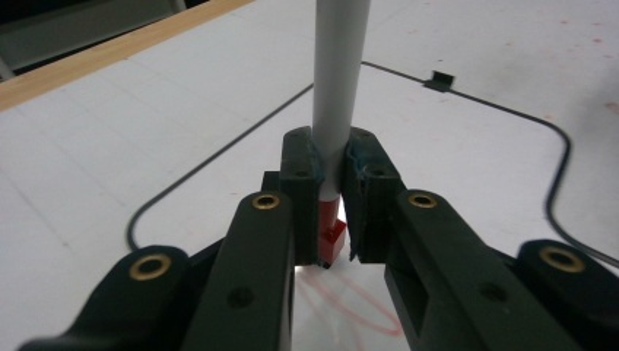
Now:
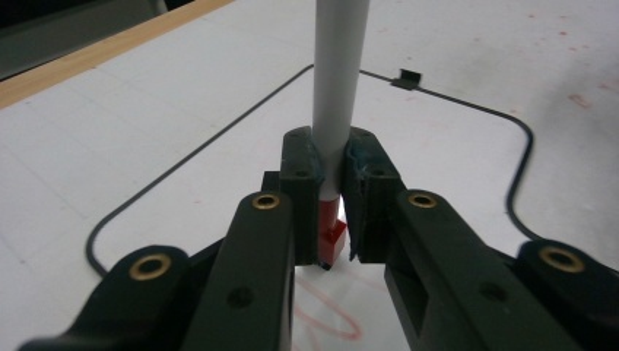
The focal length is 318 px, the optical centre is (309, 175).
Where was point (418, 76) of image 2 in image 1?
[450, 79]
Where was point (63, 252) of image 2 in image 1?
[103, 236]
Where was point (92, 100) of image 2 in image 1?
[126, 90]
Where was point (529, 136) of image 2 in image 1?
[566, 143]
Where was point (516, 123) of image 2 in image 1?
[552, 129]
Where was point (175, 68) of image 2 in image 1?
[206, 61]
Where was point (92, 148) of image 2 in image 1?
[128, 137]
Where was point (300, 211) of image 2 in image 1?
on the gripper
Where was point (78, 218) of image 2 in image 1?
[116, 205]
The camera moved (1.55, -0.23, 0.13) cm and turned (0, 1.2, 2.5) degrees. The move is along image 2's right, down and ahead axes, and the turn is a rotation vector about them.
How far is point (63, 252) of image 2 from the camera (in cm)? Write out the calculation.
Same point in image 1: (103, 236)
Lens distortion: small
Without the rotation = (103, 236) rotated by (0, -1.2, -2.5) degrees = (96, 246)
Parallax in x = 96 - 63 = 33 px
Pixels from centre = 96 - 309 = -213 px
Depth = (focal length * move right - pixels from centre * move ahead) / parallax = (318 * 1.55 - (-213) * 0.13) / 33 = (492.9 - (-27.69)) / 33 = 520.59 / 33 = 15.8 cm
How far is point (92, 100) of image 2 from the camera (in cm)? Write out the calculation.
Same point in image 1: (126, 90)
Lens distortion: small
Without the rotation = (126, 90) rotated by (0, -1.2, -2.5) degrees = (113, 97)
Parallax in x = 113 - 92 = 21 px
Pixels from centre = 113 - 309 = -196 px
Depth = (focal length * move right - pixels from centre * move ahead) / parallax = (318 * 1.55 - (-196) * 0.13) / 21 = (492.9 - (-25.48)) / 21 = 518.38 / 21 = 24.7 cm
